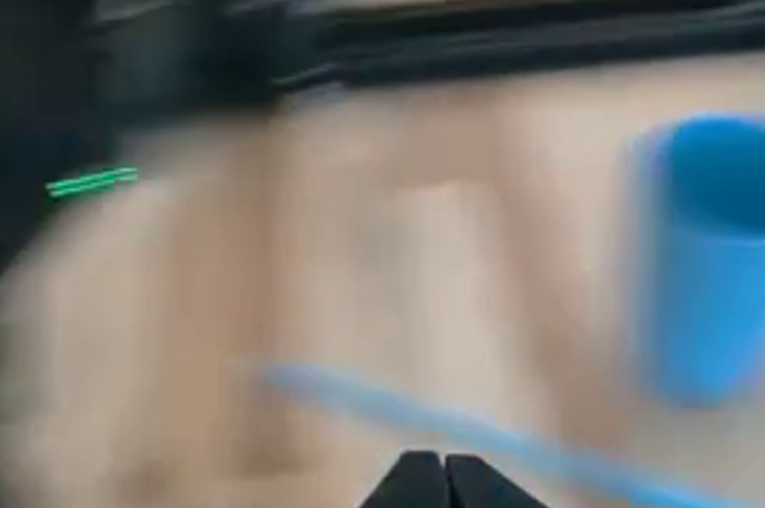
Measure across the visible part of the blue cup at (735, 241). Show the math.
Real size ≈ 11.5 cm
Edge pixels: (730, 394), (740, 117)
Size in pixels = sqrt((740 - 730)^2 + (394 - 117)^2) = 277 px
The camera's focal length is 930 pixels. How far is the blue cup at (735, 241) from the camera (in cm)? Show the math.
Depth = focal length * real size / size in pixels = 930 * 11.5 / 277 = 38.6 cm
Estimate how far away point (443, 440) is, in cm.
39.9
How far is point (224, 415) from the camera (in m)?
0.417
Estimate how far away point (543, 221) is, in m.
0.498
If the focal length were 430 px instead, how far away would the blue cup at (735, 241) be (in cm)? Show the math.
Depth = focal length * real size / size in pixels = 430 * 11.5 / 277 = 17.9 cm
